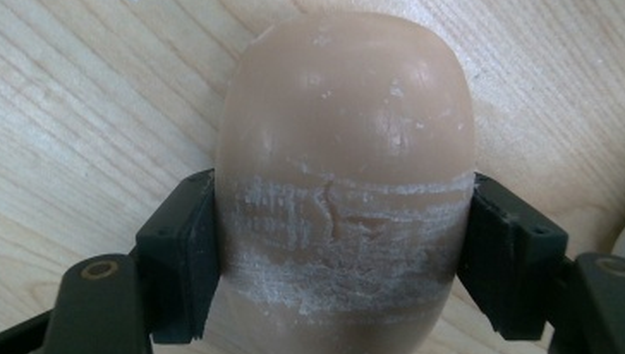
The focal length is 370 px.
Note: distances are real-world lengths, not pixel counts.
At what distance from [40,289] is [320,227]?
0.099 meters

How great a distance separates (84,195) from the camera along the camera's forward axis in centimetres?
10.0

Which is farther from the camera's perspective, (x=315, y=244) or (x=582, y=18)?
(x=582, y=18)

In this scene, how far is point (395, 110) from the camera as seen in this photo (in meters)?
0.058

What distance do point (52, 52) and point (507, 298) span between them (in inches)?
4.38

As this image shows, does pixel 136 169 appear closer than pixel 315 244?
No

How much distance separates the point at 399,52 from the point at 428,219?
0.028m

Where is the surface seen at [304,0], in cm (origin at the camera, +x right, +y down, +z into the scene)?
(-0.2, -4.0, 8.5)

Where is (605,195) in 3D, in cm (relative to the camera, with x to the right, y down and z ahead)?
(8.0, 0.5, 10.1)

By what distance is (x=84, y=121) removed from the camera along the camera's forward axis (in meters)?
0.094

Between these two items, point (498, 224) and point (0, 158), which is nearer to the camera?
point (498, 224)

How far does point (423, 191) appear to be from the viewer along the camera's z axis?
6.1 centimetres

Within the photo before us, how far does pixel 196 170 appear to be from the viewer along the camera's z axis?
9.7cm

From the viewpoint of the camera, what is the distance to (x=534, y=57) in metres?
0.090

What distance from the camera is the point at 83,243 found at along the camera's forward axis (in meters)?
0.105

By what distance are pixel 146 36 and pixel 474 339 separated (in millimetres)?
127

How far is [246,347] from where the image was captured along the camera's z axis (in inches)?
4.57

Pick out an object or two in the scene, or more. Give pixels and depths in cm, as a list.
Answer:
- tan soap bar (345, 191): 5.9 cm
